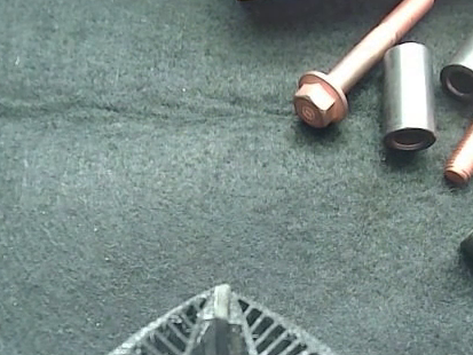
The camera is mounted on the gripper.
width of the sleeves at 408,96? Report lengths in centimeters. I'd estimate 1.6 cm.
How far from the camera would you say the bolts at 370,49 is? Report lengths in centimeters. 17.8 cm, roughly.
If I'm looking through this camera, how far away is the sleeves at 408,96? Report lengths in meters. Looks like 0.168 m.
